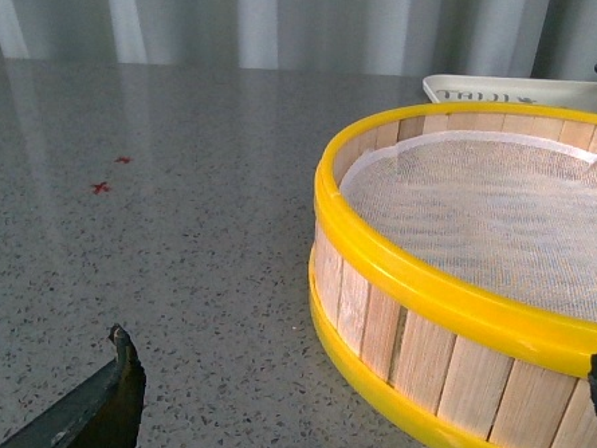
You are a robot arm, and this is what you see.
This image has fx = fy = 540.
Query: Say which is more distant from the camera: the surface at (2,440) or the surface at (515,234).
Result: My answer is the surface at (515,234).
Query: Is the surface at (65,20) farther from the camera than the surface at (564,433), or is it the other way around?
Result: It would be the surface at (65,20).
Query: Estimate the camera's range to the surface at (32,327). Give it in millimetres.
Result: The camera is 236mm from the surface at (32,327).
